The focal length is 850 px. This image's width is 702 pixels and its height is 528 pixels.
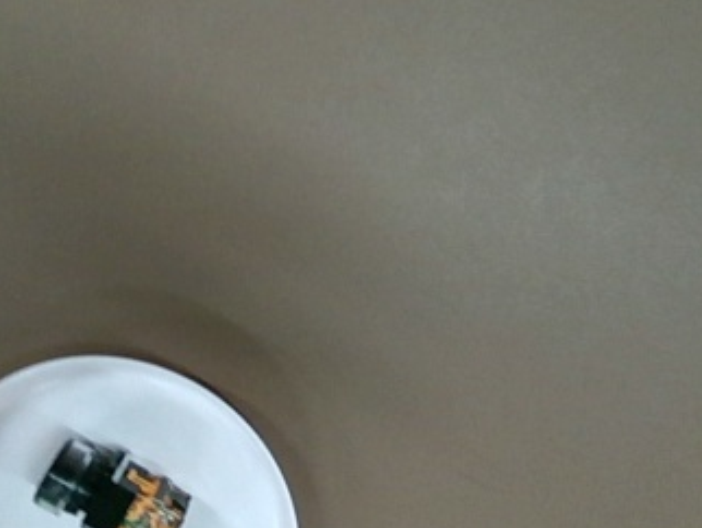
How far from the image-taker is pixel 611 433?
399 millimetres

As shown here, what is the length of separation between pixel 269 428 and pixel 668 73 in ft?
0.793

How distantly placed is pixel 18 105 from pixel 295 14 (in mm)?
133

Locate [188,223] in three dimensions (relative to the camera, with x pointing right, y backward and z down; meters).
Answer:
(-0.075, -0.389, -0.018)

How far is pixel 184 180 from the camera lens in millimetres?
387

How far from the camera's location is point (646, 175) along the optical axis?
0.385m

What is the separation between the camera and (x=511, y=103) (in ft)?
1.252

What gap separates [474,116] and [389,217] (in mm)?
58

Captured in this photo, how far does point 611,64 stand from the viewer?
1.244ft

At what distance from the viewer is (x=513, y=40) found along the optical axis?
37.8cm

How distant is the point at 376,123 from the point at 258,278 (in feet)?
0.290

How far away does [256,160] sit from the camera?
1.265 feet

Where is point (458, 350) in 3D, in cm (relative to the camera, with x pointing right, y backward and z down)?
(5.0, -39.6, 4.0)

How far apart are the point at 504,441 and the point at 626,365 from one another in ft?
0.219

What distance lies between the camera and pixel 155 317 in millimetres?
395

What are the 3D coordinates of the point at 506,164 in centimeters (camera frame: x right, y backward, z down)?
(6.9, -38.5, -4.4)

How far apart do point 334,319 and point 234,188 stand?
0.249 feet

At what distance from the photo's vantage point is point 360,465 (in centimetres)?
40.3
